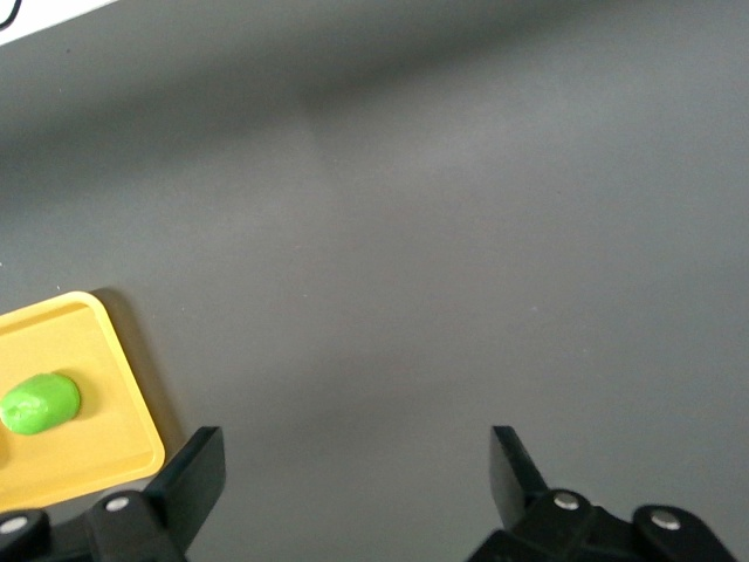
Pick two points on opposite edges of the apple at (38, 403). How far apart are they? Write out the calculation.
Actual size: about 7.3 cm
Edges: (28, 378), (49, 429)
Apparent size = sqrt((49 - 28)^2 + (429 - 378)^2) = 55 px
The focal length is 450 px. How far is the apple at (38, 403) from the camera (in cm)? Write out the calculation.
Depth = focal length * actual size / apparent size = 450 * 7.3 / 55 = 59.7 cm
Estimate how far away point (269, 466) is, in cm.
63.1
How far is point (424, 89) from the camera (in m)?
0.543
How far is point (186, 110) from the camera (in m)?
0.562
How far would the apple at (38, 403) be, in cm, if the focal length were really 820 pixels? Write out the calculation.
Depth = focal length * actual size / apparent size = 820 * 7.3 / 55 = 108.8 cm
